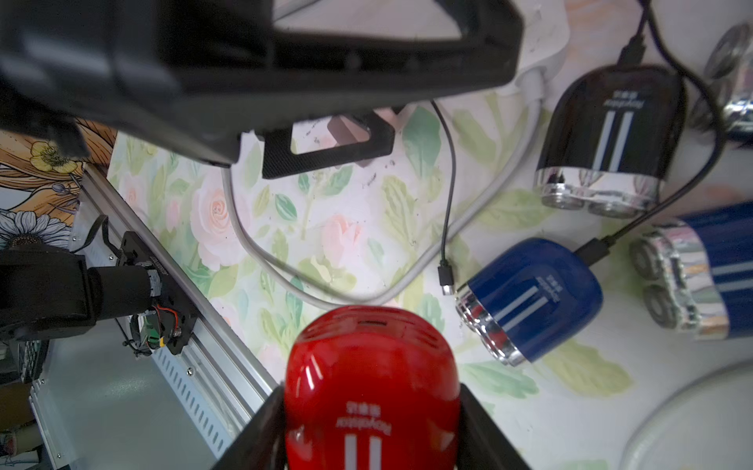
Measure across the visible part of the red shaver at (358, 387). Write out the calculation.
Physical span ~ 5.2 cm
Opposite edges: (285, 387), (460, 387)
Apparent span = 460 - 285 = 175 px
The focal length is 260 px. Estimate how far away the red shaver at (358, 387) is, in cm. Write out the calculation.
Depth = focal length * physical span / apparent span = 260 * 5.2 / 175 = 7.7 cm
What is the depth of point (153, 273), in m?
0.354
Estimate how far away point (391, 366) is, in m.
0.073
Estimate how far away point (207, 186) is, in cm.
32.8
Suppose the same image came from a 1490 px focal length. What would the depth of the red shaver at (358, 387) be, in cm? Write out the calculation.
Depth = focal length * physical span / apparent span = 1490 * 5.2 / 175 = 44.3 cm
